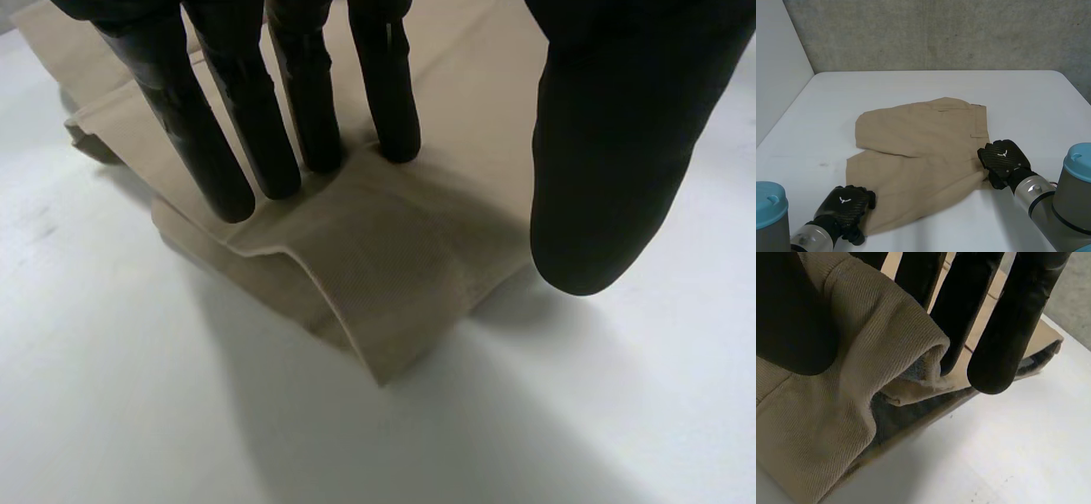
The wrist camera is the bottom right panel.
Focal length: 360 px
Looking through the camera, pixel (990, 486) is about 19.7 cm away.
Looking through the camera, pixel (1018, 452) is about 23.5 cm away.
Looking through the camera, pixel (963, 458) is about 20.1 cm away.
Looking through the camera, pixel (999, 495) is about 19.5 cm away.
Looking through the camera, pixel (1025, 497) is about 20.5 cm away.
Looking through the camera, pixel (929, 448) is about 19.3 cm away.
